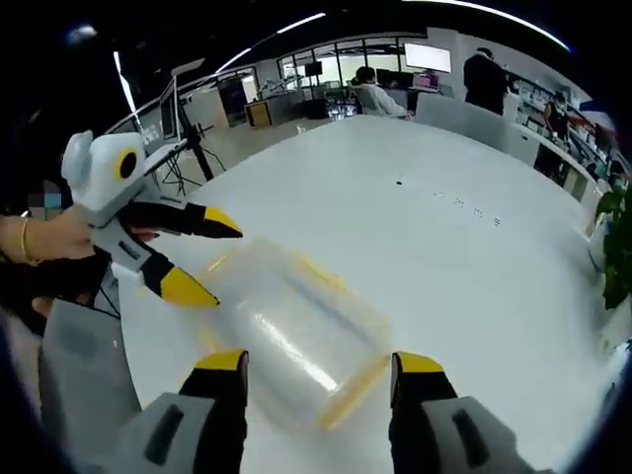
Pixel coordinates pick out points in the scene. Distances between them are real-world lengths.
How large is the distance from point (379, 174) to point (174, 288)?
0.427 m

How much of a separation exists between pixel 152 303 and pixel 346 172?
0.474 meters

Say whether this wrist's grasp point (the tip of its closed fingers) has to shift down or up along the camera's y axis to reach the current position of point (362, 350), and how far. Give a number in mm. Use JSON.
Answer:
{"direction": "down", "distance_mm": 43}

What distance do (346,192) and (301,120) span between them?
464.6cm

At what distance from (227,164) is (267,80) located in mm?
3082

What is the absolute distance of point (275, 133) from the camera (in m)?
3.497

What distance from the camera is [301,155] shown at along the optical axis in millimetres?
551

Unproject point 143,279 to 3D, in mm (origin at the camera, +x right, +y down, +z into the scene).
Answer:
(-137, 21, 121)

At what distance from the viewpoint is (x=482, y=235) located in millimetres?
262

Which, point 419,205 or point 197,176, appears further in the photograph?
point 197,176

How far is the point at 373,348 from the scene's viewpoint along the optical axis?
191 millimetres

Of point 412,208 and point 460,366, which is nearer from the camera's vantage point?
point 460,366

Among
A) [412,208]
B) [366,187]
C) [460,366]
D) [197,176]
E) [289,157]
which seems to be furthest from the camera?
[197,176]

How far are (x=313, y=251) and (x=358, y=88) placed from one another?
6.689 feet

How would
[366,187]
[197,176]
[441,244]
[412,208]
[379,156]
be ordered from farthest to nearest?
1. [197,176]
2. [379,156]
3. [366,187]
4. [412,208]
5. [441,244]

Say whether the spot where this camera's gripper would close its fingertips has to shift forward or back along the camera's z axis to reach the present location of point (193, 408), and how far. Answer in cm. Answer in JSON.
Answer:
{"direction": "back", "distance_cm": 8.2}

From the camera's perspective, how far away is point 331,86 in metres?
3.962

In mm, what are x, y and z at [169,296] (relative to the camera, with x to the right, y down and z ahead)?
(-117, 35, 132)

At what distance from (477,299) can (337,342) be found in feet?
0.595

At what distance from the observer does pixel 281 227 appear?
0.340 m

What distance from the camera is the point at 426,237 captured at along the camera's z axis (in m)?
0.278

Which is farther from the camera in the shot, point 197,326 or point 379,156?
point 379,156

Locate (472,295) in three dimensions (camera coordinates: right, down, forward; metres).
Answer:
(0.193, 0.053, 0.203)

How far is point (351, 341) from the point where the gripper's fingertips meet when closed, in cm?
8.5

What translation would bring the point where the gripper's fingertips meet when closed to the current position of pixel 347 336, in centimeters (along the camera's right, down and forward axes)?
(2.0, 3.2, 7.8)

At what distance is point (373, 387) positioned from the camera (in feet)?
0.536

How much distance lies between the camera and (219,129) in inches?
185.49
